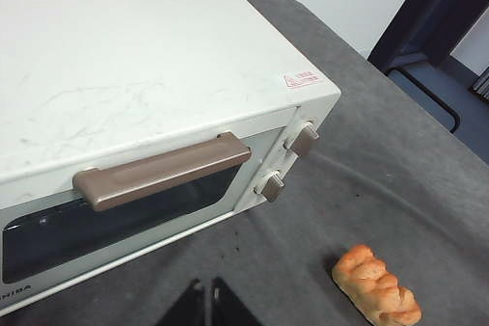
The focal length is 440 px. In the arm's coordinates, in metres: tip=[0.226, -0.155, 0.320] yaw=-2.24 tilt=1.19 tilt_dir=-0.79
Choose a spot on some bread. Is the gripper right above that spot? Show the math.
Bread: pixel (375, 288)
Going straight down, the gripper lands: below the picture
Error right in the picture: about 0.271 m
Error up in the picture: about 0.215 m
Picture right, in the arm's axes = (cos(yaw), sin(yaw)) = (cos(-2.24), sin(-2.24)) = (-0.620, -0.784)
Picture up, in the arm's axes = (-sin(yaw), cos(yaw)) = (0.784, -0.620)
Move = error right * picture right + error up * picture up = 0.271 * (-0.620, -0.784) + 0.215 * (0.784, -0.620) = (0.001, -0.346) m
Goal = tip + move = (0.226, -0.155) + (0.001, -0.346) = (0.227, -0.501) m
Length of the move = sqrt(0.001^2 + (-0.346)^2) = 0.346 m
Lined up (within 0.02 m)? 0.346 >= 0.02, so no
